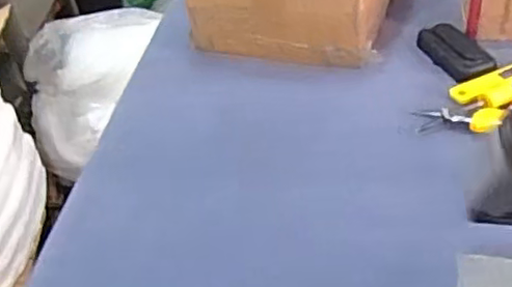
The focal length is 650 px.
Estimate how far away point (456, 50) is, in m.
0.780
